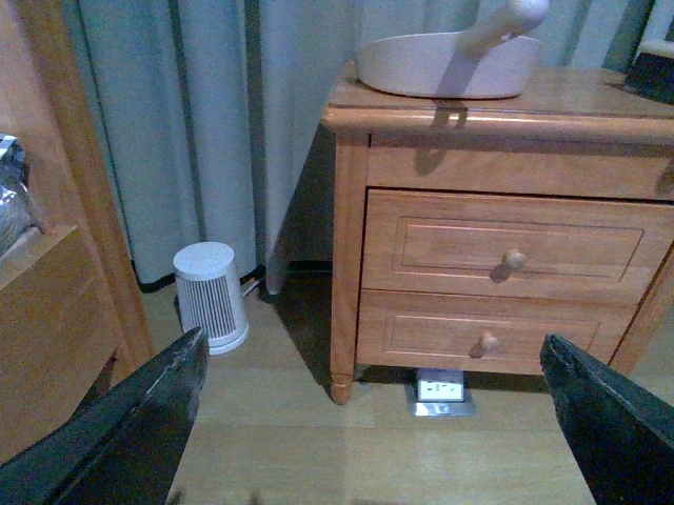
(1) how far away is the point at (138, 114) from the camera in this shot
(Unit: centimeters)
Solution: 74.8
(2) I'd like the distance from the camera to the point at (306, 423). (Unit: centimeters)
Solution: 67.6
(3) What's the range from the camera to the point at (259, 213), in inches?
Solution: 34.4
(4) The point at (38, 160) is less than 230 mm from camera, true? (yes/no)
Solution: No.
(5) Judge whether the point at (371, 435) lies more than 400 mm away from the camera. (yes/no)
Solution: Yes.
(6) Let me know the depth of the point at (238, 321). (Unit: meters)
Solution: 0.854
